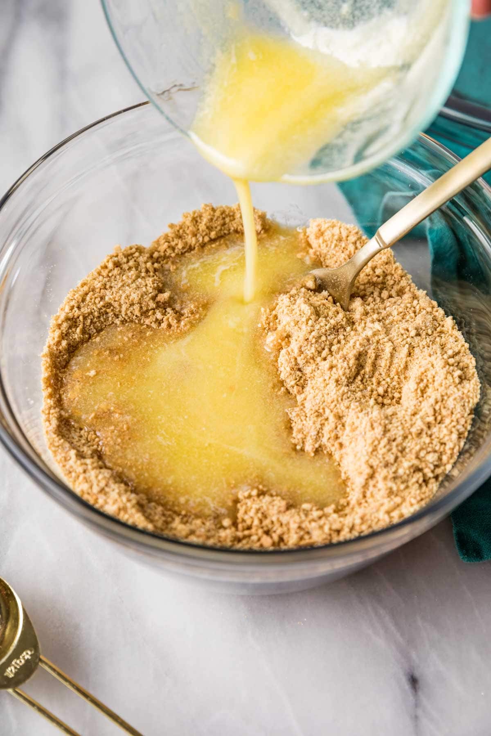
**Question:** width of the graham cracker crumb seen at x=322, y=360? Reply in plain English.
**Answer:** In reality, the graham cracker crumb seen at x=322, y=360 is 16.9 cm wide.

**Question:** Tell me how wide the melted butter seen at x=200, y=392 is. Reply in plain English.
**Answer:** In reality, the melted butter seen at x=200, y=392 is 10.4 cm wide.

